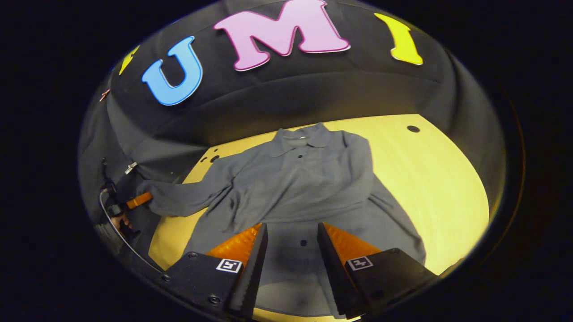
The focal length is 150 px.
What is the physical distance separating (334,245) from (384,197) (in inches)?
8.25

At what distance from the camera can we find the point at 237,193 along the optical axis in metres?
0.37

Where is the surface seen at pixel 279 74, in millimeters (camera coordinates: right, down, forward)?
(-24, -314, 362)

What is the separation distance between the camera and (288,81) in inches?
15.17

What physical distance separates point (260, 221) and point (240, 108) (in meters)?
0.44

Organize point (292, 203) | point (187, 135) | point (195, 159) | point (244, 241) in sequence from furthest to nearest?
point (195, 159) > point (187, 135) > point (292, 203) > point (244, 241)

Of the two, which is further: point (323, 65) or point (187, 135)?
point (187, 135)

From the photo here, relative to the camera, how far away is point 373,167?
316mm

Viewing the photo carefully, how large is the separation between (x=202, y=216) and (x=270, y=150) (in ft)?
1.10

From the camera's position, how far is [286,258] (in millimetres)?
207

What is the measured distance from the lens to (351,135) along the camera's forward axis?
40.8 cm

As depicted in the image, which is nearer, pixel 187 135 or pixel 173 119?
pixel 173 119

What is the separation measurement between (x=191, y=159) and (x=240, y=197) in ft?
1.86

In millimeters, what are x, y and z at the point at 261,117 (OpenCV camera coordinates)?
(-99, -206, 520)

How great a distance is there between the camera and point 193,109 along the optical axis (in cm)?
45.0

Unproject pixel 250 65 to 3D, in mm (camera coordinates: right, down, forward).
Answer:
(-112, -337, 322)

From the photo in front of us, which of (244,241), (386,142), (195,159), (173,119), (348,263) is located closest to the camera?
(348,263)

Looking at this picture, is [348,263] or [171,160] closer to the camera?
[348,263]

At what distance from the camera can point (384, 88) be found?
362 millimetres

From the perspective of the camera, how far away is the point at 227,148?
63.3 centimetres

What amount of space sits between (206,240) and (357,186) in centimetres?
37.1

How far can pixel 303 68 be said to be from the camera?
13.40 inches

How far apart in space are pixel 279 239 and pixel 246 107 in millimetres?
481
